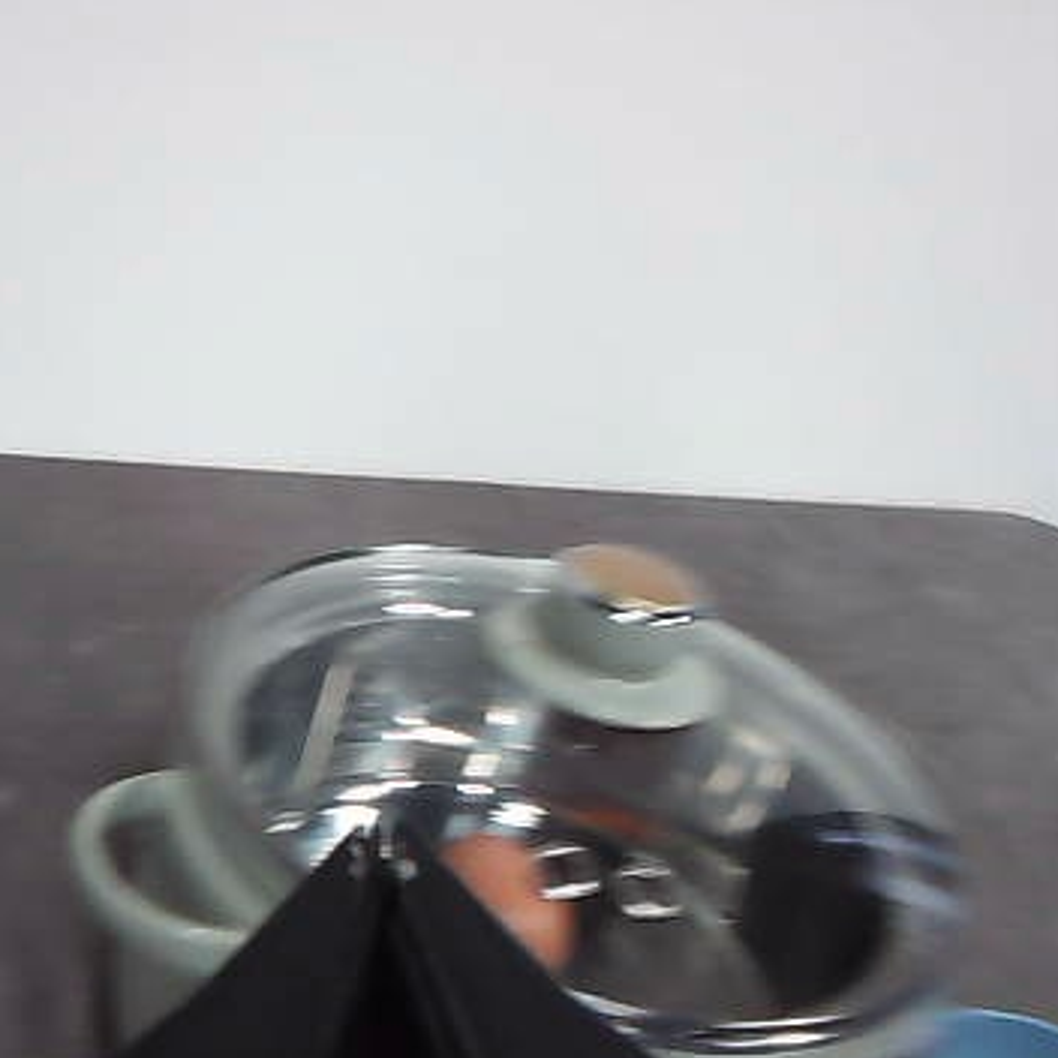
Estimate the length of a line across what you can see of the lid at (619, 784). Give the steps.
Physical span ≈ 23.8 cm
Opposite edges: (208, 624), (955, 916)
Span in pixels = √((955 − 208)² + (916 − 624)²) = 802 px
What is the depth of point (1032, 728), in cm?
80.8
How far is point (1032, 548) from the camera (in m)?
1.11
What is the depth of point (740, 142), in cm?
88.9
